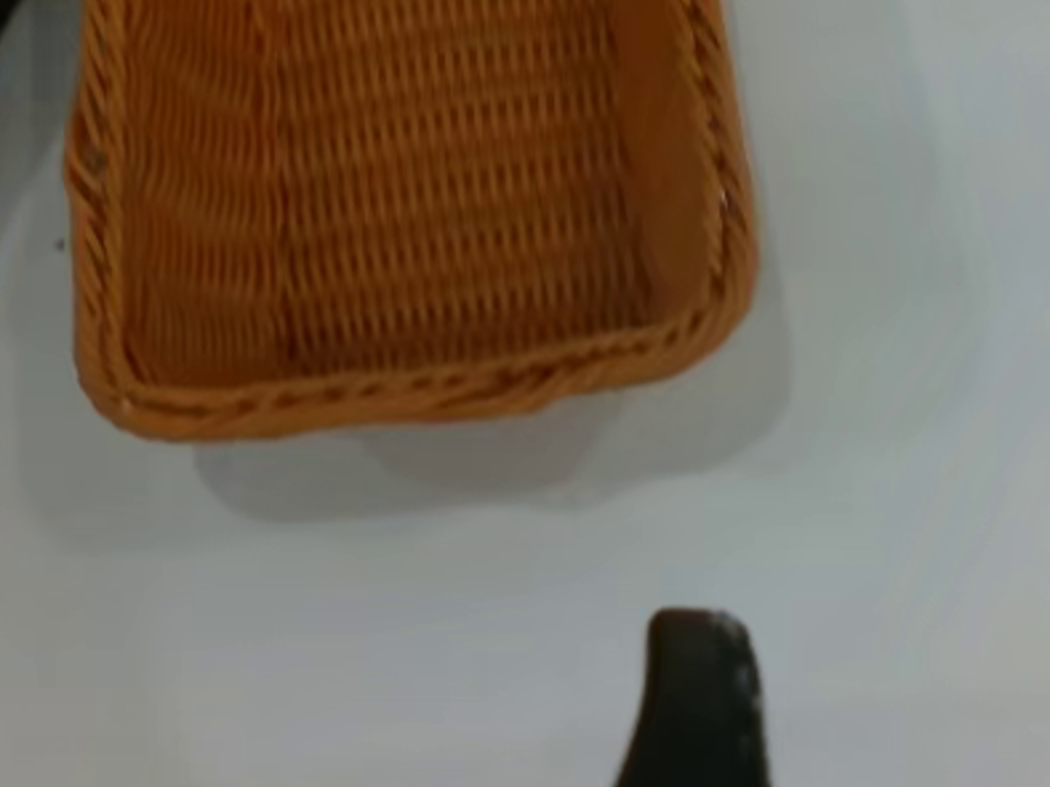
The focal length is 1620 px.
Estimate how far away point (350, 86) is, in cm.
58.5
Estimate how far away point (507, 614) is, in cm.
50.5
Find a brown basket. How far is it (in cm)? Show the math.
Position in the image: (406, 161)
Edge pixels: (86, 38), (719, 1)
Apparent span = sqrt((719 - 86)^2 + (38 - 1)^2) = 634 px
Actual span: about 20.1 cm
Distance = focal length * actual span / apparent span = 1620 * 20.1 / 634 = 51.4 cm
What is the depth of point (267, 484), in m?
0.54
